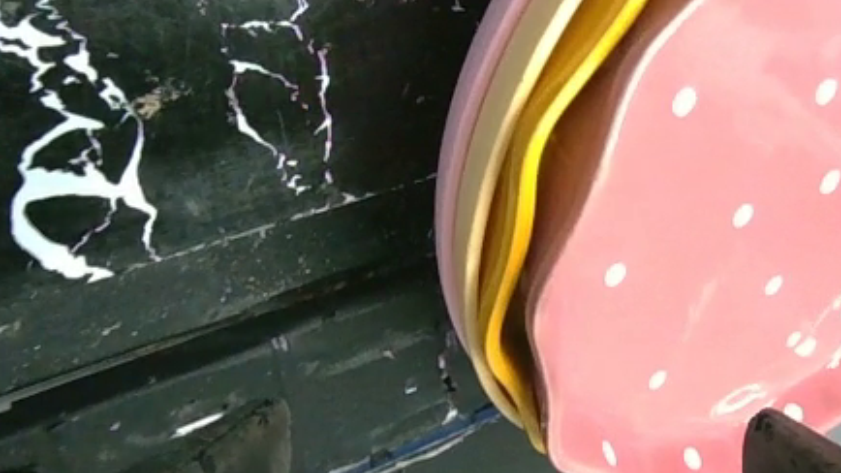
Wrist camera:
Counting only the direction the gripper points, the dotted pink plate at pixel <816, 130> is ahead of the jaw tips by 9 centimetres.
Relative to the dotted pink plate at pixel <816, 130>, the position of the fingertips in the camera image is lower.
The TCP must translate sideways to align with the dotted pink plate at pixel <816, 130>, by 7 centimetres to the right.
